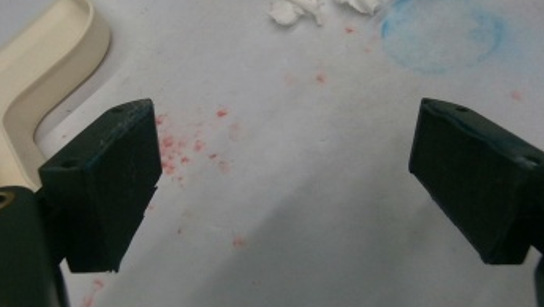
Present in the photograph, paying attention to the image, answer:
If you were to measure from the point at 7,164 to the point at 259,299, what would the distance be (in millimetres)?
151

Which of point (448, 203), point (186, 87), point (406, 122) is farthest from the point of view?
point (186, 87)

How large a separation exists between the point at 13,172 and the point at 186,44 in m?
0.108

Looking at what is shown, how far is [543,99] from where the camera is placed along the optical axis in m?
0.116

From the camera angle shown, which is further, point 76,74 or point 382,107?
point 76,74

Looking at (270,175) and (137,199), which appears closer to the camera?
(137,199)

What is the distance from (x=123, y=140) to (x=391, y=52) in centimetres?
11.1

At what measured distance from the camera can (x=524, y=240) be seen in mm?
71

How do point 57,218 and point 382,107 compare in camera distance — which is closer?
point 57,218

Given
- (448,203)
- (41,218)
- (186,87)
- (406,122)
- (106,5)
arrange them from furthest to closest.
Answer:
(106,5) > (186,87) > (406,122) > (448,203) > (41,218)

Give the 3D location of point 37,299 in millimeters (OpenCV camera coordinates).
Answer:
(-33, 20, 48)

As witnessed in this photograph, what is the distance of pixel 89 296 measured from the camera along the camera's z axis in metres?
0.128

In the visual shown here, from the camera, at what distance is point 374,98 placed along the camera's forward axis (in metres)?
0.134

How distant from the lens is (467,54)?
0.431 feet

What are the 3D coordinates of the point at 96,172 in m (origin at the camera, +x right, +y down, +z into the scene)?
(-0.036, 0.004, 0.071)

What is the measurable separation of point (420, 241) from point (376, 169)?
1.09 inches

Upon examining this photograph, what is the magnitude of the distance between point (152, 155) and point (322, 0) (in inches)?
4.55

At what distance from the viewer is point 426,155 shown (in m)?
0.092

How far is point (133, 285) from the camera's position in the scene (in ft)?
0.412

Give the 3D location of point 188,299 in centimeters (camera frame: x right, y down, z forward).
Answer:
(-2.9, 5.0, 11.8)

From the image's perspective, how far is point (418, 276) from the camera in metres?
0.102

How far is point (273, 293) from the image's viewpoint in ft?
0.365

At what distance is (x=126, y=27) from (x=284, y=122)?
0.131m
